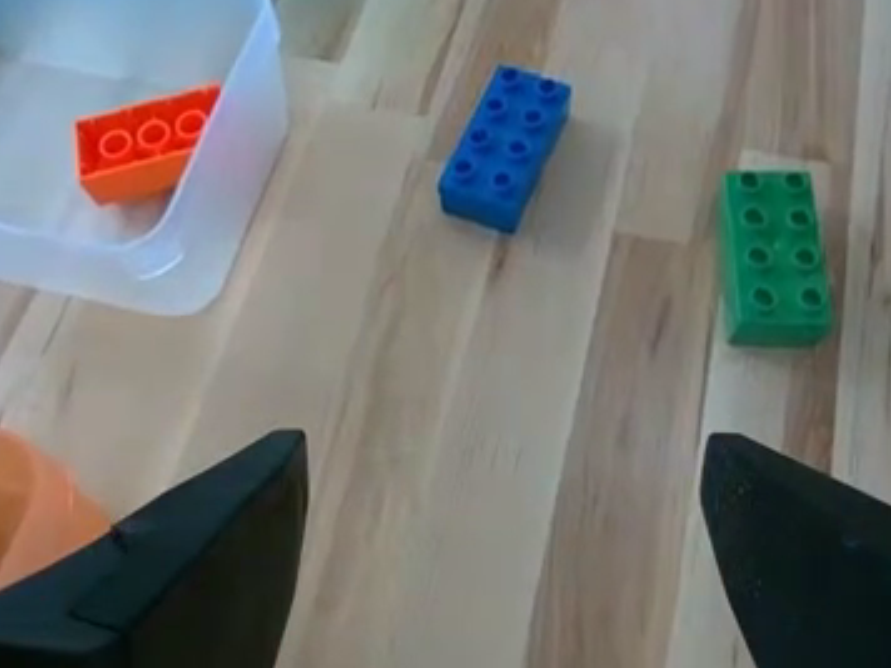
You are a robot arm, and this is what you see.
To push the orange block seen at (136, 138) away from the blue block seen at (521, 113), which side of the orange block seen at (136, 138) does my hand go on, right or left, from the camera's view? right
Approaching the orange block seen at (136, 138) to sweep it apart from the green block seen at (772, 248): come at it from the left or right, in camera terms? right
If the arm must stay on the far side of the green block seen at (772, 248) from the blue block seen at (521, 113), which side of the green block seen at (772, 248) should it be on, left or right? right
